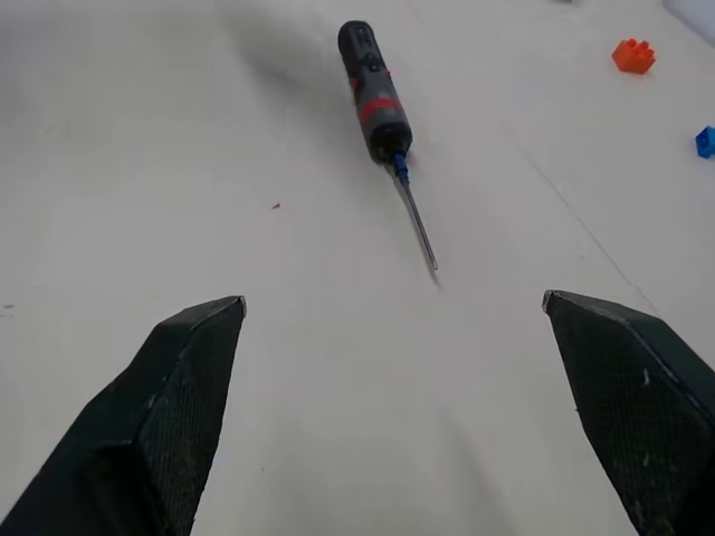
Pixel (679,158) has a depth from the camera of 16 inches.
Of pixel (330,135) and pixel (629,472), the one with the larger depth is pixel (330,135).
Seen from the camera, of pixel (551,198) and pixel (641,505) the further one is pixel (551,198).
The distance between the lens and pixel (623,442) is 3 inches.
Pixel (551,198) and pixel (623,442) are 12 inches apart.
